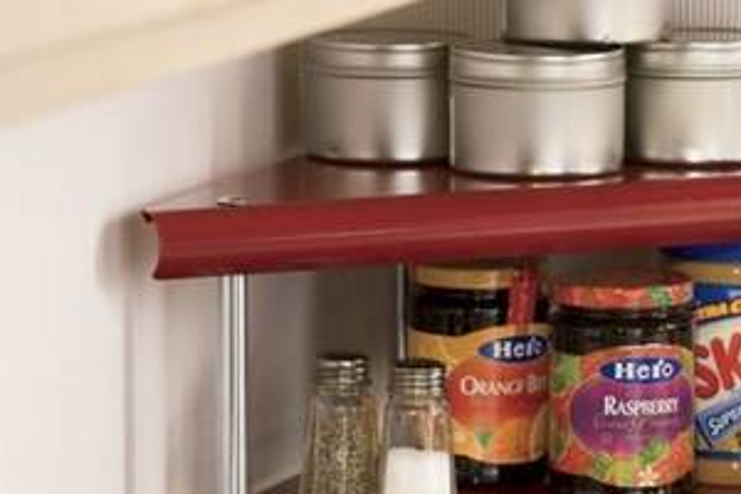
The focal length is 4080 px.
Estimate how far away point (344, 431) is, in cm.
185.9
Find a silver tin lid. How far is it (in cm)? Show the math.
Position in the image: (534, 65)
Edges: (453, 62), (623, 67)
Size in the image = √((623 − 453)² + (67 − 62)²) = 170 px
True size ≈ 7.7 cm
Distance = focal length × true size ÷ size in the image = 4080 × 7.7 ÷ 170 = 184.8 cm
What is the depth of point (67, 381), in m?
1.740
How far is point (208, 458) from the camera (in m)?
1.877
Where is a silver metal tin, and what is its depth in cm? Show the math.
Position in the image: (537, 109)
Edges: (453, 104), (623, 117)
Size in the image = √((623 − 453)² + (117 − 104)²) = 170 px
True size ≈ 7.7 cm
Distance = focal length × true size ÷ size in the image = 4080 × 7.7 ÷ 170 = 184.8 cm
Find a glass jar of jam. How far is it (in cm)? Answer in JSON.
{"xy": [623, 391], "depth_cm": 187.1}
